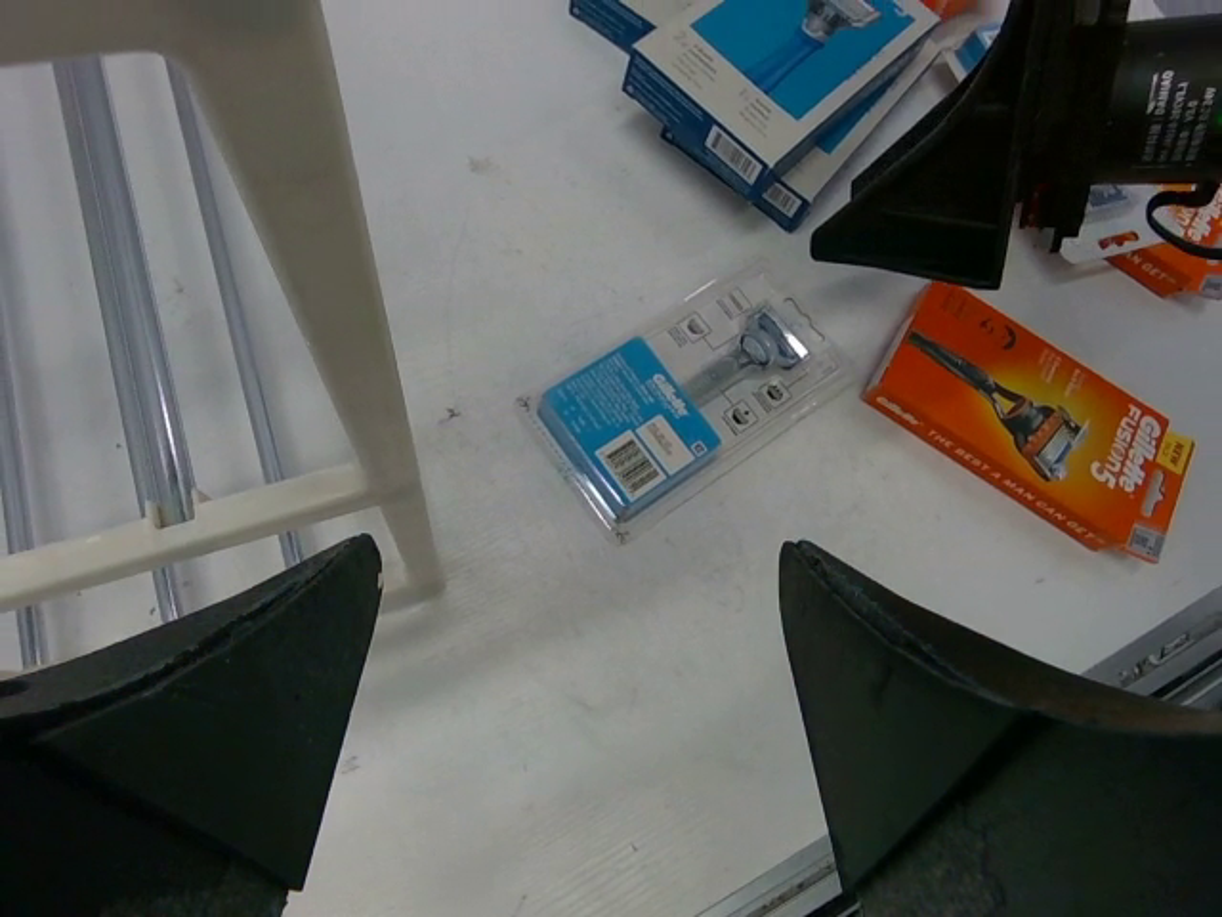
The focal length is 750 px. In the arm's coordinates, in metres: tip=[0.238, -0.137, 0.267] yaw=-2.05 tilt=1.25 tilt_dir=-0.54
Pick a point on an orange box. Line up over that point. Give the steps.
Orange box: pixel (1093, 459)
Spot straight below the gripper: (517, 669)
Offset right in the picture ≈ 0.343 m
Offset up in the picture ≈ 0.131 m
Picture right, in the arm's axes = (cos(yaw), sin(yaw)) = (cos(-2.05), sin(-2.05)) = (-0.461, -0.887)
Picture up, in the arm's axes = (-sin(yaw), cos(yaw)) = (0.887, -0.461)
Move = offset right · picture right + offset up · picture up = 0.343 · (-0.461, -0.887) + 0.131 · (0.887, -0.461) = (-0.042, -0.365) m
Target = tip + move = (0.238, -0.137) + (-0.042, -0.365) = (0.196, -0.502) m
Length of the move = √((-0.042)² + (-0.365)²) = 0.367 m
Lined up to begin with (within 0.02 m)? 0.367 ≥ 0.02, so no
